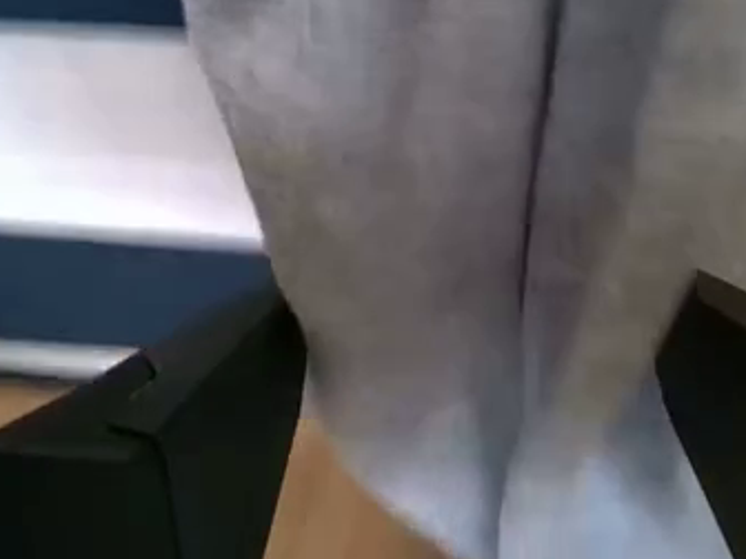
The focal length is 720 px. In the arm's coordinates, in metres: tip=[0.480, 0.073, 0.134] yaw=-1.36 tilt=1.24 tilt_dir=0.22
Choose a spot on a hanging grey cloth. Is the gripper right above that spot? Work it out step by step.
Hanging grey cloth: pixel (547, 114)
Spot straight below the gripper: (482, 304)
Error right in the image ≈ 0.010 m
Error up in the image ≈ 0.012 m
Image right, in the arm's axes = (cos(yaw), sin(yaw)) = (cos(-1.36), sin(-1.36)) = (0.209, -0.978)
Image up, in the arm's axes = (-sin(yaw), cos(yaw)) = (0.978, 0.209)
Move = error right · image right + error up · image up = 0.010 · (0.209, -0.978) + 0.012 · (0.978, 0.209) = (0.014, -0.007) m
Goal = tip + move = (0.480, 0.073) + (0.014, -0.007) = (0.494, 0.066) m
Distance to move = √(0.014² + (-0.007)²) = 0.016 m
Lined up (within 0.02 m)? 0.016 < 0.02, so yes
